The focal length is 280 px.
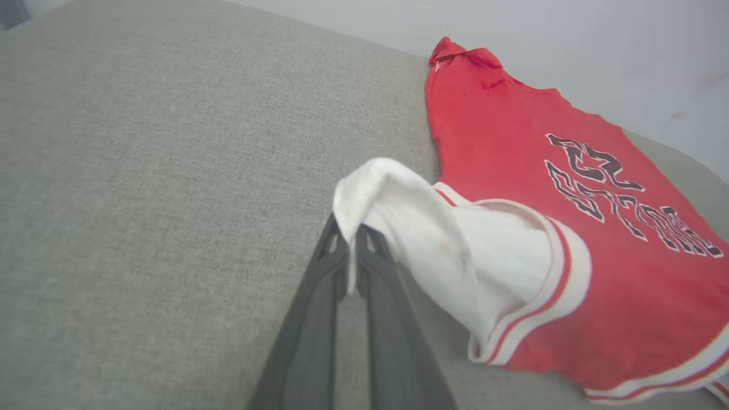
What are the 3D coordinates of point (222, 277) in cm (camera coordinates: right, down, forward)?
(-7.1, 4.2, 14.1)

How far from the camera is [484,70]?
36.3cm

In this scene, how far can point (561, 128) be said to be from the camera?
0.331m

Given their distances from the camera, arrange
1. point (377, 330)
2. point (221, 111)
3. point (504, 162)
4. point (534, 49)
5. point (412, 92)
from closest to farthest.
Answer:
1. point (377, 330)
2. point (221, 111)
3. point (504, 162)
4. point (412, 92)
5. point (534, 49)

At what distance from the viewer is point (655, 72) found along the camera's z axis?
552mm

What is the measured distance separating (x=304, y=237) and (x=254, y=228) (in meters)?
0.029

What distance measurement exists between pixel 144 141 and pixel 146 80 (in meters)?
0.071

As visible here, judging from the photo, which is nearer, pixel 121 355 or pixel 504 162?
pixel 121 355

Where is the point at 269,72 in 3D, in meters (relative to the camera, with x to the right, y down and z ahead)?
(-0.083, -0.113, 0.252)

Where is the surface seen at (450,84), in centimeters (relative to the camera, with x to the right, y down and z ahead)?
(10.5, -13.2, 32.8)

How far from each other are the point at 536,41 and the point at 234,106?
1.922 feet

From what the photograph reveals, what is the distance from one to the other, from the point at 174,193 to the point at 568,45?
700 mm

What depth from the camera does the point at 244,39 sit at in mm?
284

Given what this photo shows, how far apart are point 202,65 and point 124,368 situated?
0.742ft

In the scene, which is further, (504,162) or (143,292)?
(504,162)

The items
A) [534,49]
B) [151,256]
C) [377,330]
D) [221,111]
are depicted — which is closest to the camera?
[377,330]

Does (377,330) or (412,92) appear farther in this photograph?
(412,92)

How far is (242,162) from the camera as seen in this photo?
0.183 metres

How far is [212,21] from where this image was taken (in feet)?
0.973

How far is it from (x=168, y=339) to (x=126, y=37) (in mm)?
271

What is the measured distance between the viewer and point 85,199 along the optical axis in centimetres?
14.5

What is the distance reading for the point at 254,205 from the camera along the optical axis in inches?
6.58

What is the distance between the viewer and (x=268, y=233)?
0.522 feet
